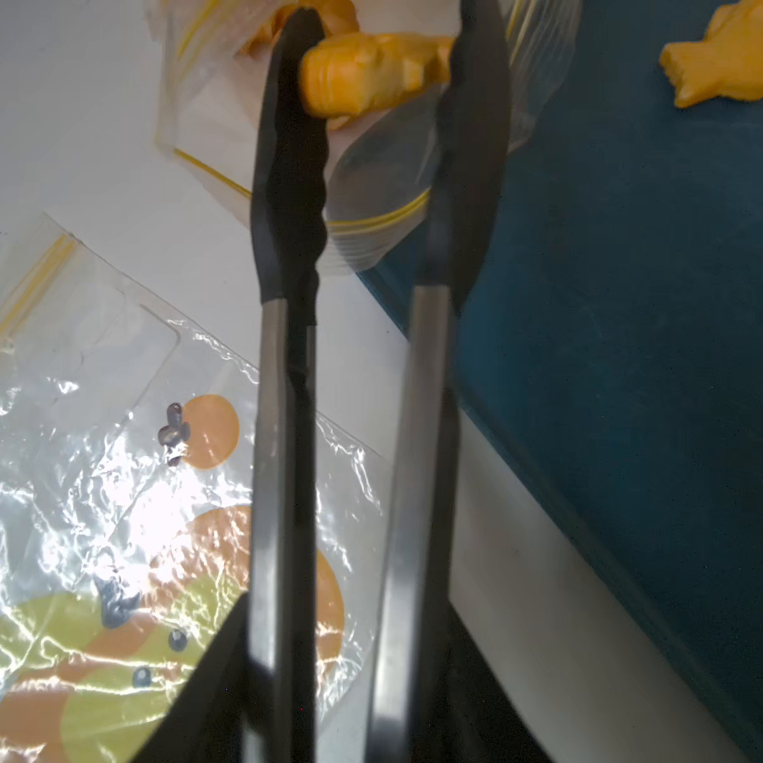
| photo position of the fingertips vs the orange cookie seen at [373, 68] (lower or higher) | lower |
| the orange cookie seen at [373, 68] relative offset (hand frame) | right: 8 millimeters, up: 102 millimeters, forward: 49 millimeters |
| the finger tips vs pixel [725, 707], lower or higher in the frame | higher |
